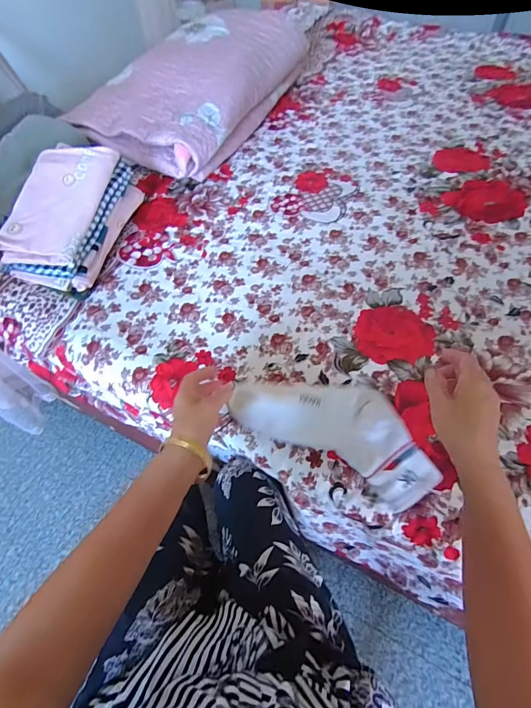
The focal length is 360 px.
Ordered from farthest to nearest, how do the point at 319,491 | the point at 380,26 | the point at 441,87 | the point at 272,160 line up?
the point at 380,26
the point at 441,87
the point at 272,160
the point at 319,491

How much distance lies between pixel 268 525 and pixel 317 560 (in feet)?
1.380

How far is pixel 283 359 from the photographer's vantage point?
57.6 centimetres

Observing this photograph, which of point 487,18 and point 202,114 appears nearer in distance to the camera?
point 202,114

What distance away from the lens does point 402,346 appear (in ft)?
1.904

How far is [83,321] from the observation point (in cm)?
61.9

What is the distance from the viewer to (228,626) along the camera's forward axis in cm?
42.4

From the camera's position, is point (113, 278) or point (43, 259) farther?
point (113, 278)

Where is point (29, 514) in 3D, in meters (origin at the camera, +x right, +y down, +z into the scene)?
(-0.597, 0.406, 0.914)

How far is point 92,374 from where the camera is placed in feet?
1.931

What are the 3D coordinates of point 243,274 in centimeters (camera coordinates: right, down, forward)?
(-4.2, -15.0, 68.2)

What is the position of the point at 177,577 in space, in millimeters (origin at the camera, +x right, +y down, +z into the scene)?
(-118, 300, 486)

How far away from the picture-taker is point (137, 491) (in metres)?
0.346

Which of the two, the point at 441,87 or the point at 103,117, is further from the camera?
the point at 441,87

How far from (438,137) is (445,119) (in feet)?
0.360

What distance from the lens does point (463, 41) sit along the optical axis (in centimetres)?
134.4

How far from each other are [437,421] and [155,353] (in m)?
0.420

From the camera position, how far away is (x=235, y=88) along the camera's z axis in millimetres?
870

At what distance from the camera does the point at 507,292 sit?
2.130ft

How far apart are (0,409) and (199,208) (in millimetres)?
593

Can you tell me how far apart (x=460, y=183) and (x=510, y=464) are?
0.655 m

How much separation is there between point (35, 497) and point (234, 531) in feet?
2.306

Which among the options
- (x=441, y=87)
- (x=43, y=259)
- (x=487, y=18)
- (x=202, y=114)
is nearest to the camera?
(x=43, y=259)
